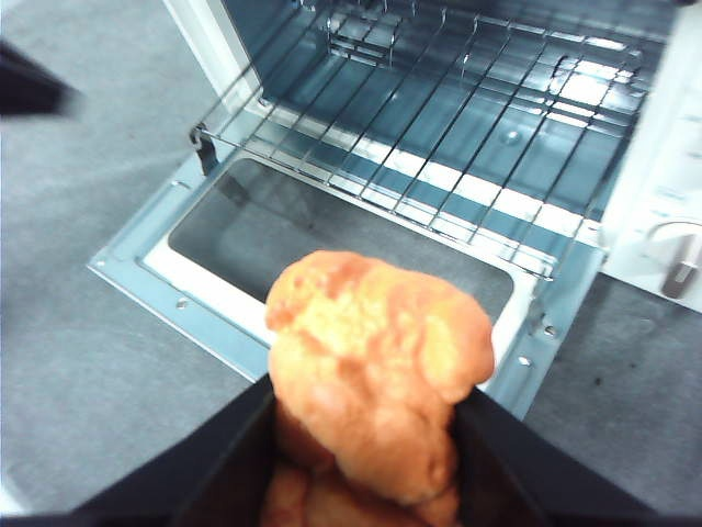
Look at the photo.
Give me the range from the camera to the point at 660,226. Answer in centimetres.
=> About 22.8 cm.
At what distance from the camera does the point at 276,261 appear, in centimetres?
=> I'd say 36.5 cm.
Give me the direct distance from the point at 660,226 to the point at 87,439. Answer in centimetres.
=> I get 35.7 cm.
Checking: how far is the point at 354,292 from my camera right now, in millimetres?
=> I'd say 100 mm.
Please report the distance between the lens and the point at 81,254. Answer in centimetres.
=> The camera is 40.6 cm from the point at 81,254.
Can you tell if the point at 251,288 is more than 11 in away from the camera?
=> yes
